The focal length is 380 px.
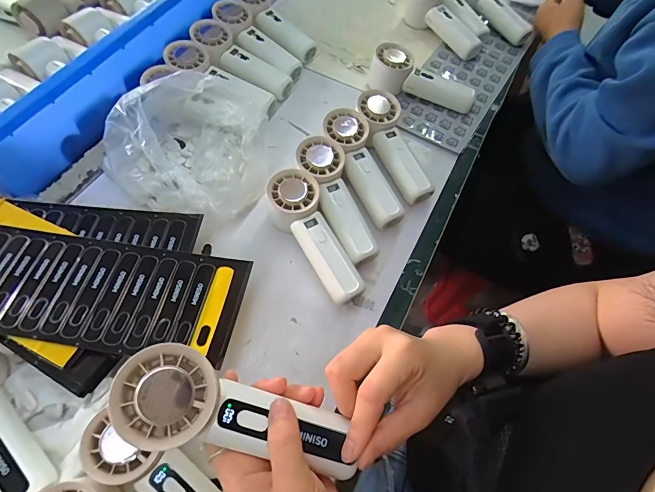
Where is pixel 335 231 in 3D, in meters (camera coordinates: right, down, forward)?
(0.009, -0.016, 0.426)

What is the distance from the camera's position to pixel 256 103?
1.730 ft

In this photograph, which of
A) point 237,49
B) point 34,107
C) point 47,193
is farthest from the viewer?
point 237,49

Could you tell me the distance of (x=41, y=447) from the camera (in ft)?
1.058

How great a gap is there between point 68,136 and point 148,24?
18.6cm

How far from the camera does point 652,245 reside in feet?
2.048

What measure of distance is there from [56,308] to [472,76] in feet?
2.181

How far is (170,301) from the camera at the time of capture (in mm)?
362

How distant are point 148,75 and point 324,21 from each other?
337mm

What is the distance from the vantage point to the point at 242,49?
0.579m

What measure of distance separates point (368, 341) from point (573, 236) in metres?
0.561

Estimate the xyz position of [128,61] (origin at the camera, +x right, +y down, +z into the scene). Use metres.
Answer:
(-0.267, -0.247, 0.513)

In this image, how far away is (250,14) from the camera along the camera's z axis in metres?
0.607

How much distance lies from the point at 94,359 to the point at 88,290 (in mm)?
70

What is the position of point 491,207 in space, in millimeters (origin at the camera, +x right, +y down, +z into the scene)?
(291, -69, 680)

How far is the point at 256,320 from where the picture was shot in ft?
1.314

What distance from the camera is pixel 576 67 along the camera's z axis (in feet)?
1.944

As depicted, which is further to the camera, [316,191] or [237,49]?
[237,49]

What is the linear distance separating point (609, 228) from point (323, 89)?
0.513 m

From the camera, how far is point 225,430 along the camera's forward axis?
0.757 ft

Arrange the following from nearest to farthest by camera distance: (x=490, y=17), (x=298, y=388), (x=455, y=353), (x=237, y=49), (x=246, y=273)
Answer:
(x=298, y=388) → (x=455, y=353) → (x=246, y=273) → (x=237, y=49) → (x=490, y=17)

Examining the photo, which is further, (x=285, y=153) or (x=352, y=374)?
(x=285, y=153)

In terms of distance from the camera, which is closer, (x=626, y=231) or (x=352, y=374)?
(x=352, y=374)
